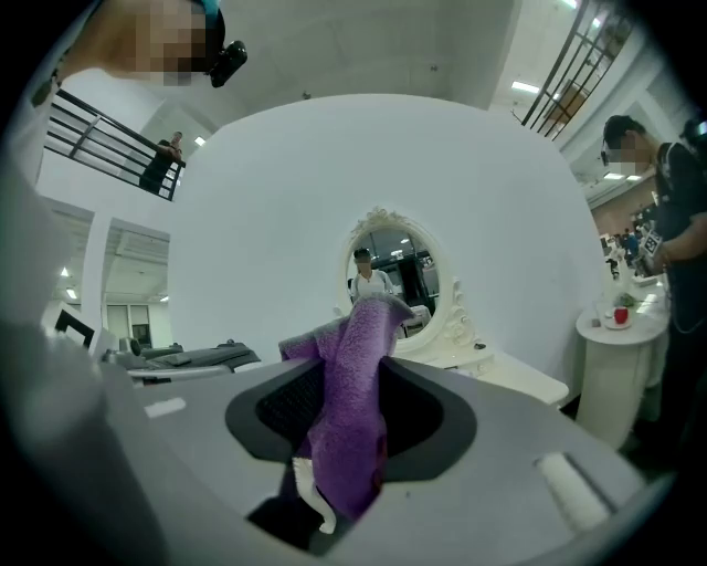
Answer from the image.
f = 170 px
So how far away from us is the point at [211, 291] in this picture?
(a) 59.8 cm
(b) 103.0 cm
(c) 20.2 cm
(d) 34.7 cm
b
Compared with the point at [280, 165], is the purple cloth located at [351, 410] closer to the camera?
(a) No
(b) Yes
b
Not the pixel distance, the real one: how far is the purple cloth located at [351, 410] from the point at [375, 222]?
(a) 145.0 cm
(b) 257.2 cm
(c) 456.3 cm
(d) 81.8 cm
d
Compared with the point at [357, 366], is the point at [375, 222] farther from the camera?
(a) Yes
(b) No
a
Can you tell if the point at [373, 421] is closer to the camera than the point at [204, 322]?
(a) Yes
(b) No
a
